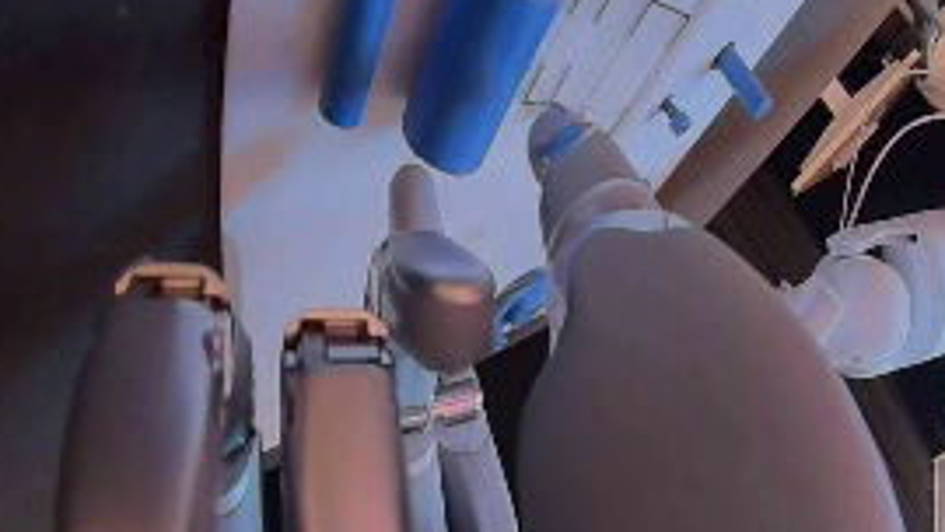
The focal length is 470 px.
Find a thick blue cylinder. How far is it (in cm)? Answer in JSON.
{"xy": [498, 12], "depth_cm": 11.6}
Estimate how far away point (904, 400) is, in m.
2.123
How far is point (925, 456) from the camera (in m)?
2.011
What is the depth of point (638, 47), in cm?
19.8
